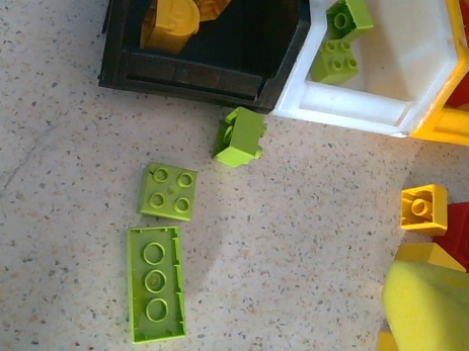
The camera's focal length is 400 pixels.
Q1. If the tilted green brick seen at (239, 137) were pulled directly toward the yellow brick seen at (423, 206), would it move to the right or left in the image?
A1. right

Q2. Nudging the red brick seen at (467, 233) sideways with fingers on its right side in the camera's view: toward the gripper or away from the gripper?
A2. toward the gripper

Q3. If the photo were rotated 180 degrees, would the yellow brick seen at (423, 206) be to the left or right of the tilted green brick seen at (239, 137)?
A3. left

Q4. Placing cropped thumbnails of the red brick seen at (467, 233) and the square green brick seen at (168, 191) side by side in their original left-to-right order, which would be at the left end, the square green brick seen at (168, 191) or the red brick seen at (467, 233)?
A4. the square green brick

